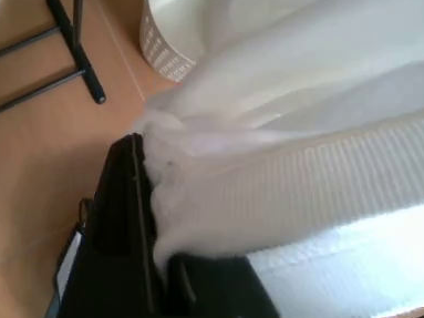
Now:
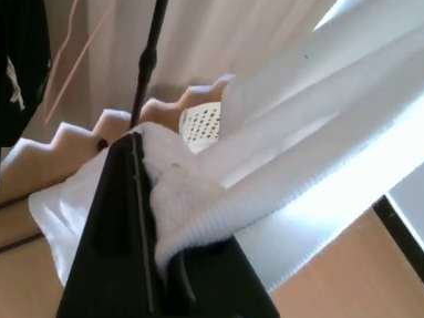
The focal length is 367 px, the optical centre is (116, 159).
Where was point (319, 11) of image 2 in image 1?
out of view
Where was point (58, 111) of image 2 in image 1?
out of view
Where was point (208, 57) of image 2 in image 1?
out of view
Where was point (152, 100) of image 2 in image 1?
out of view
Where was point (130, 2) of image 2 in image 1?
out of view
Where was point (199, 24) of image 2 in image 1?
out of view
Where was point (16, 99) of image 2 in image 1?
out of view
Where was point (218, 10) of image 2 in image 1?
out of view
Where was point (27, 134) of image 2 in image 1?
out of view
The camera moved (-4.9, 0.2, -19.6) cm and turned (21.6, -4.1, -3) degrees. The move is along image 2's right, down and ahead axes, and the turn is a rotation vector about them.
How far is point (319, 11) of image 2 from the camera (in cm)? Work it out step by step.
Match in image 1: out of view, so can't triangulate
Depth ≈ 140.4 cm
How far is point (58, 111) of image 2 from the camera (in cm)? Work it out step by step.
Match in image 1: out of view, so can't triangulate
Depth ≈ 135.5 cm
